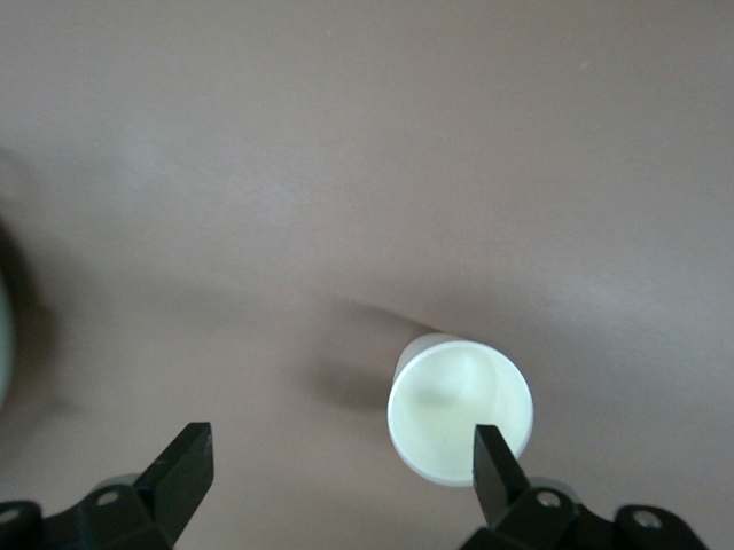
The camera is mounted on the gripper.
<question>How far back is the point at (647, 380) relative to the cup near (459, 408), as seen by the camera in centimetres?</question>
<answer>4 centimetres.</answer>
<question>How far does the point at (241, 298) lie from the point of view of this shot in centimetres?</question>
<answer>31 centimetres.</answer>
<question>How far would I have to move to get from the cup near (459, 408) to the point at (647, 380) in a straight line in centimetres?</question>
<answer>15 centimetres.</answer>
